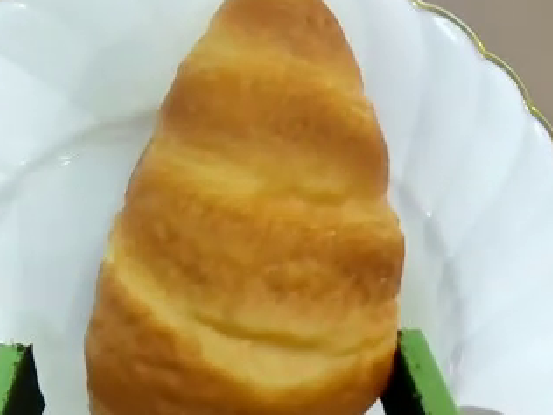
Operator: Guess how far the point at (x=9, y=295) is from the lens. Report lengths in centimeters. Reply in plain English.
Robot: The point at (x=9, y=295) appears at a camera distance of 14.8 cm.
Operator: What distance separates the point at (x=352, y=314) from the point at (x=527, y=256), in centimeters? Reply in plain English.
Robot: A string stretched from the point at (x=352, y=314) to the point at (x=527, y=256) would measure 7.0 cm.
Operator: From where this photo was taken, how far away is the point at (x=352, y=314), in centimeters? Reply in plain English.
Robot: The range from the camera to the point at (x=352, y=314) is 11.6 cm.
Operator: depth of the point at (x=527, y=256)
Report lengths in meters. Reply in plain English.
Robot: The point at (x=527, y=256) appears at a camera distance of 0.161 m.
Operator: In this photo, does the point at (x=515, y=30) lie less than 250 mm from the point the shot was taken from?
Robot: yep
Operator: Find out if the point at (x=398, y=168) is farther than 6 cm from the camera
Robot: yep
